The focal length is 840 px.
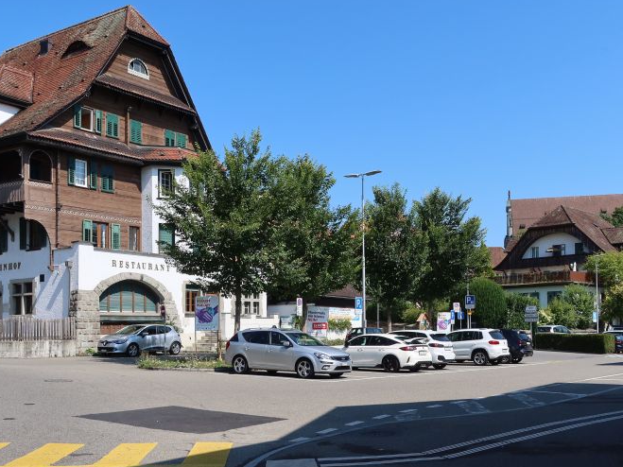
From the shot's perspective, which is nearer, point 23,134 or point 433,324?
point 23,134

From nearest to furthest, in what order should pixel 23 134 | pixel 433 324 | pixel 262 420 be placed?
1. pixel 262 420
2. pixel 23 134
3. pixel 433 324

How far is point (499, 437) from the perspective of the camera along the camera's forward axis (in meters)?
12.3

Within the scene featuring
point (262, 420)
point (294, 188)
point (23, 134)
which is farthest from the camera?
point (23, 134)

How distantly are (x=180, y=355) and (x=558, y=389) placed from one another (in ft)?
64.7

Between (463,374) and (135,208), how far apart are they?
2289 cm

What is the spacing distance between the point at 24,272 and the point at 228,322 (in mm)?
11136

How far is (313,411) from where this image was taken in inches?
657

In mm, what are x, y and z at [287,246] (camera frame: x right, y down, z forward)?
(-981, 533, 34985)

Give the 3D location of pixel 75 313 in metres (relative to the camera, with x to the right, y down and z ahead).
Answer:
(-11.07, 3.74, 39.53)

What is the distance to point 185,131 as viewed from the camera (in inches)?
1955

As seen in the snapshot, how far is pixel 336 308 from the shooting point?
60169mm

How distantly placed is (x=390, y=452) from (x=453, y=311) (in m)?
40.8

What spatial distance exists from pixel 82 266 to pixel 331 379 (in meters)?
18.0

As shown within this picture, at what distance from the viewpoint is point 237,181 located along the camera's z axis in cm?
3278

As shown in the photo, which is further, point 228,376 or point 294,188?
point 294,188

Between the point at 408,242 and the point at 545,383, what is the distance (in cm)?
2490

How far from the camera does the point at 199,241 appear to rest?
32.3 m

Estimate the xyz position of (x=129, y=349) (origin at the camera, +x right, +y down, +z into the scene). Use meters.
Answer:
(-8.08, 5.13, 37.35)

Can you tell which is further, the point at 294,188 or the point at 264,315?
the point at 264,315

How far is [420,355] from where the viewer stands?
3120 centimetres

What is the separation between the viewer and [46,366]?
30.5m

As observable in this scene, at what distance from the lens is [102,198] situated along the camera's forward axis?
1720 inches
